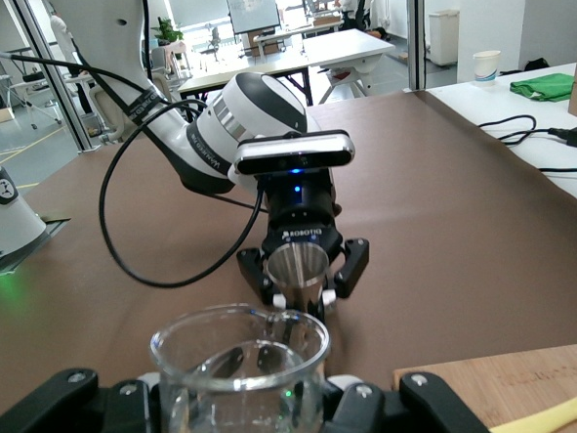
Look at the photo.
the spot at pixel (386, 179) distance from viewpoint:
28.3 inches.
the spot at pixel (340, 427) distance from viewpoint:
3.9 inches.
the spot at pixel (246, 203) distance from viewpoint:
29.0 inches.
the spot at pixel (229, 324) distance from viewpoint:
6.0 inches.
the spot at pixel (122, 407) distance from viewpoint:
4.0 inches.
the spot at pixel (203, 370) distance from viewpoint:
5.2 inches.
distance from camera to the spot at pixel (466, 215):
22.4 inches.
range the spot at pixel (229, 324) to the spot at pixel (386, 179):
24.1 inches.
